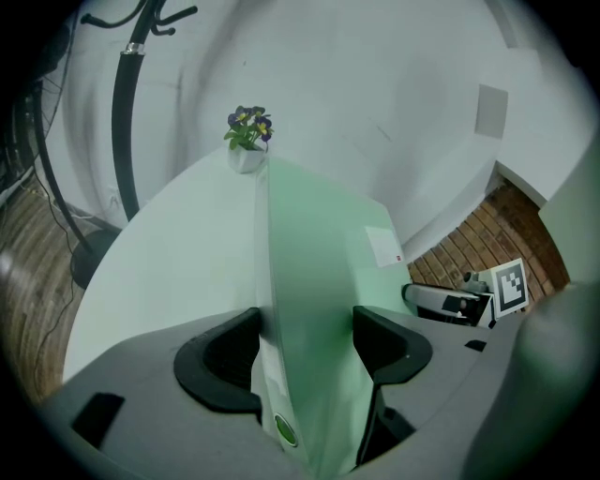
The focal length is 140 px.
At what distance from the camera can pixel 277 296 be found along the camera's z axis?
0.241 feet

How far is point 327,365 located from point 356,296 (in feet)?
0.176

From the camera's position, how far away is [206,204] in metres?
0.218

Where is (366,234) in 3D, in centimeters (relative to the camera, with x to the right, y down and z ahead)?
(6.1, -0.5, 13.1)

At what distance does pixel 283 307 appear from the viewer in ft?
0.239

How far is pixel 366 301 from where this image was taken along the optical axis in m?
0.106

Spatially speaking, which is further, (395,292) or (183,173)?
(183,173)

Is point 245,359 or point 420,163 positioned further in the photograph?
point 420,163

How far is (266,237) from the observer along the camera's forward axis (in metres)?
0.087

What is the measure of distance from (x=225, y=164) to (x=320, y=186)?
0.320 m

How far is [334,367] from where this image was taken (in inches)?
2.96

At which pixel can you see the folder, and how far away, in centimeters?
[318, 262], 9.5 centimeters

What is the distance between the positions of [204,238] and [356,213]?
0.209 metres

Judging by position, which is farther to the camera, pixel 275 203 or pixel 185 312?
pixel 185 312

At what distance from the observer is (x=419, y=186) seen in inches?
20.63

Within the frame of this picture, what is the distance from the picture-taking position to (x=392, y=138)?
0.385 meters

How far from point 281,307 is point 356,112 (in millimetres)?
526

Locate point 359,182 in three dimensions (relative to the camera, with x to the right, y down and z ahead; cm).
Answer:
(21.7, -22.2, 50.8)
